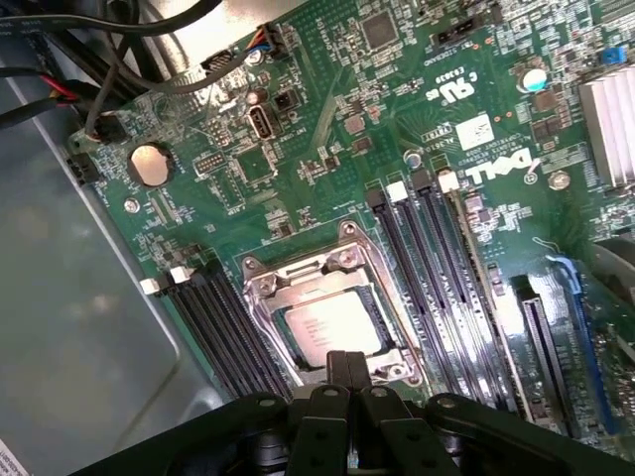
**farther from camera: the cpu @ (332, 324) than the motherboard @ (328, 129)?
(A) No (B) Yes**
(B)

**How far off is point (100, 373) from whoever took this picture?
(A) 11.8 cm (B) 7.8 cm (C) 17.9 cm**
(C)

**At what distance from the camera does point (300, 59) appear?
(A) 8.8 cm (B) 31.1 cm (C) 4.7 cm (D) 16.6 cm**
(D)

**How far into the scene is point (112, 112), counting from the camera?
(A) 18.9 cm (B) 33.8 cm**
(A)

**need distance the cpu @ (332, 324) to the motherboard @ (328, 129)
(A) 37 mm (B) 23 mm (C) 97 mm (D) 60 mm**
(C)

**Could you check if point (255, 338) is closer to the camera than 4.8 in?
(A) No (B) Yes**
(A)

